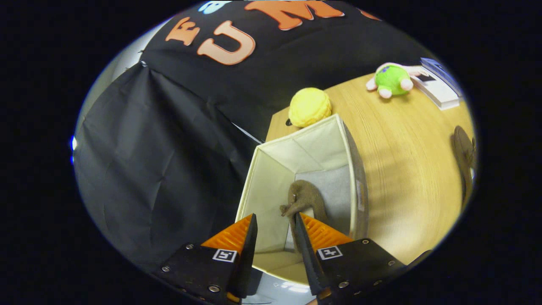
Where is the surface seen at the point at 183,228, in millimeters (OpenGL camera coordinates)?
(-463, -408, -498)

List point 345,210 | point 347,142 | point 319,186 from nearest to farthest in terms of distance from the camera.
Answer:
point 347,142, point 345,210, point 319,186

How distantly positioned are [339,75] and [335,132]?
1.842 ft

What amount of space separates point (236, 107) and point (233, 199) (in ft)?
2.262

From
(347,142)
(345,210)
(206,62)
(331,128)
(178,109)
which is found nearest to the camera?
(347,142)

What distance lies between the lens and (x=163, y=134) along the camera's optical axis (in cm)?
57.3

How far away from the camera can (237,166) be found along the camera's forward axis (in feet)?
3.013

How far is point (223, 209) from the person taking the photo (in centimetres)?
72.4

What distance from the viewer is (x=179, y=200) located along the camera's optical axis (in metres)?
0.547

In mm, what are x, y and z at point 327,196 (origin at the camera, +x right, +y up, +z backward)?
(121, -101, -295)

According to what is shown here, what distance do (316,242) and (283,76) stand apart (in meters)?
0.765

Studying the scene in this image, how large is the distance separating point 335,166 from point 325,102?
0.238 m

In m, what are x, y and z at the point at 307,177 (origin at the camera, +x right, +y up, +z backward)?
(0.084, -0.057, -0.349)

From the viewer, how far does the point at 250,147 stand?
1.013 meters

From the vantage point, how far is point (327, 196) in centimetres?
29.4

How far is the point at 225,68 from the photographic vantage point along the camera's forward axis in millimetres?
586

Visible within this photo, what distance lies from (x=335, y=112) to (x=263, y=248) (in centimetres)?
50.8

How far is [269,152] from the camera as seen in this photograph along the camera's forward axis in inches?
11.61

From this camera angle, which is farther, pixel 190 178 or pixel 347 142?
pixel 190 178

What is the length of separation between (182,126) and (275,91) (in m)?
0.603

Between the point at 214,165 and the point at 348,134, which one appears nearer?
the point at 348,134

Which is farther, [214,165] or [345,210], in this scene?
[214,165]

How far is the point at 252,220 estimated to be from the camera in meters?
0.133
